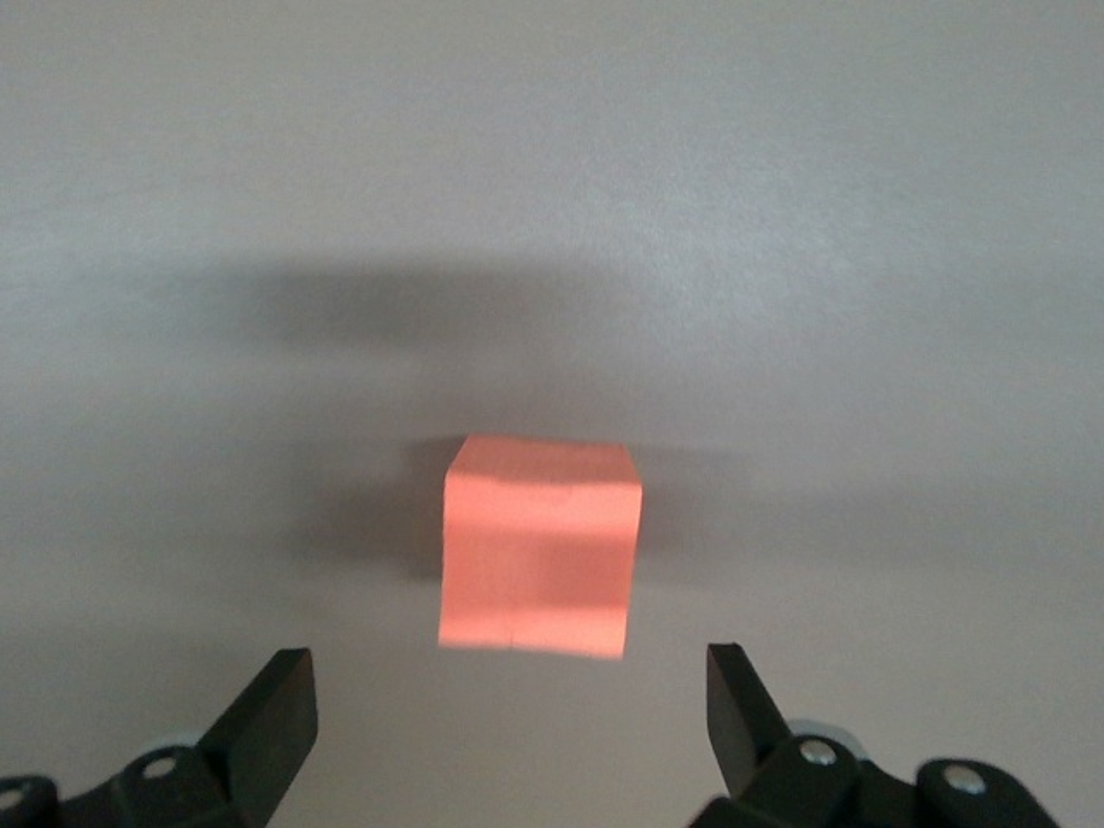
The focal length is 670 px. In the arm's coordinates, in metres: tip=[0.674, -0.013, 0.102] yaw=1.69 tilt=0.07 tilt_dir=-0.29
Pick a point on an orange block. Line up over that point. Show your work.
Orange block: at (542, 516)
Spot straight below the gripper: (527, 562)
Error right in the picture ≈ 0.005 m
Error up in the picture ≈ 0.016 m
Picture right, in the arm's axes = (cos(yaw), sin(yaw)) = (cos(1.69), sin(1.69)) = (-0.119, 0.993)
Picture up, in the arm's axes = (-sin(yaw), cos(yaw)) = (-0.993, -0.119)
Move = error right · picture right + error up · picture up = 0.005 · (-0.119, 0.993) + 0.016 · (-0.993, -0.119) = (-0.016, 0.003) m
Goal = tip + move = (0.674, -0.013) + (-0.016, 0.003) = (0.658, -0.010) m
Length of the move = √((-0.016)² + 0.003²) = 0.016 m
Lined up before moving (within 0.02 m)? 0.016 < 0.02, so yes
